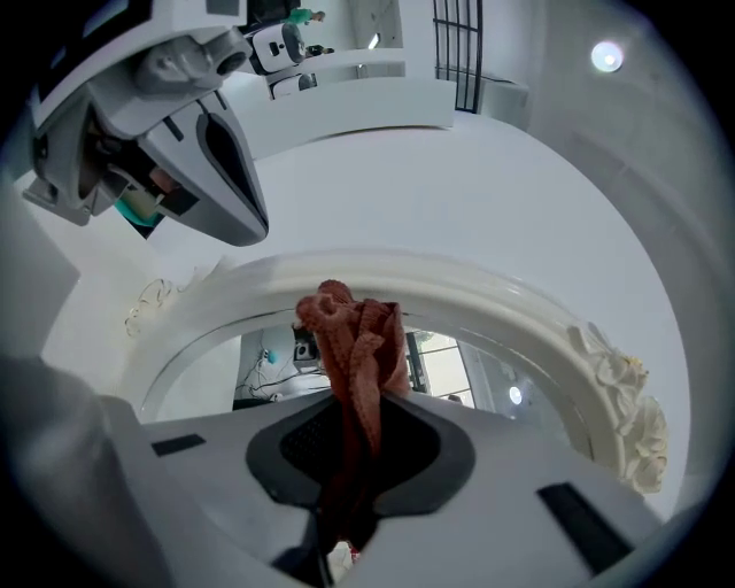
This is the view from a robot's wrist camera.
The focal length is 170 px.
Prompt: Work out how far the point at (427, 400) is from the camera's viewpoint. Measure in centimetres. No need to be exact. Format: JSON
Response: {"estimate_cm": 8}

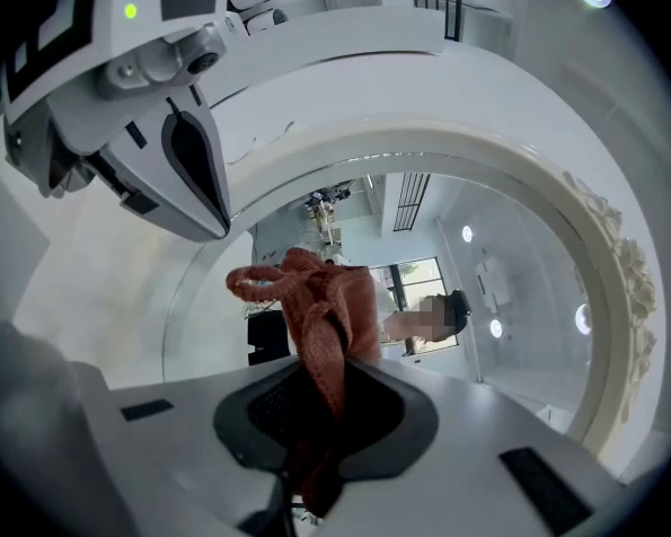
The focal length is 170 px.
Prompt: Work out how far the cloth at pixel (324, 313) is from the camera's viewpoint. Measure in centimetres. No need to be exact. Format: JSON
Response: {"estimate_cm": 9}

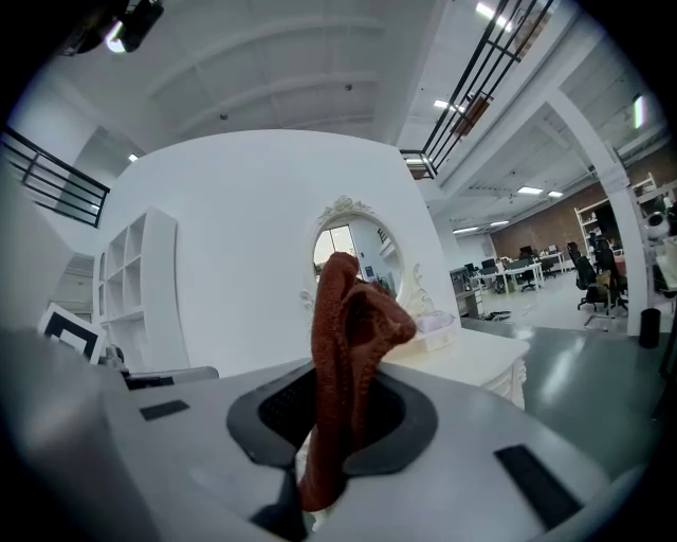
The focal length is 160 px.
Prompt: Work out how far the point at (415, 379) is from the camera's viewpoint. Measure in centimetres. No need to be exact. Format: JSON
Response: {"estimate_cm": 6}

